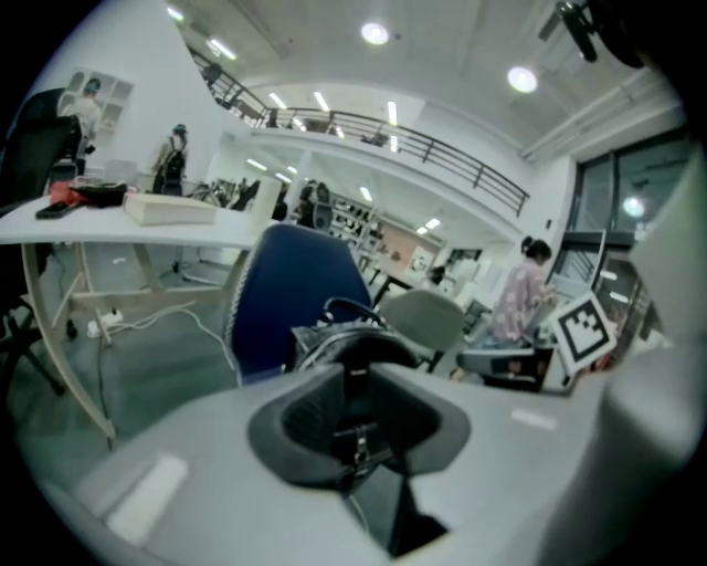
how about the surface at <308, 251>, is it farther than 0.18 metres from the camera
Yes
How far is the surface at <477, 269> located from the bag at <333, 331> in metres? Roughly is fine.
~4.6 metres
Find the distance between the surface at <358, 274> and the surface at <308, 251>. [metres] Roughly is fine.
~0.2 metres
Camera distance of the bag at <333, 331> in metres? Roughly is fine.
~0.2 metres
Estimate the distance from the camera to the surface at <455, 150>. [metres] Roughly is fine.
~2.8 metres
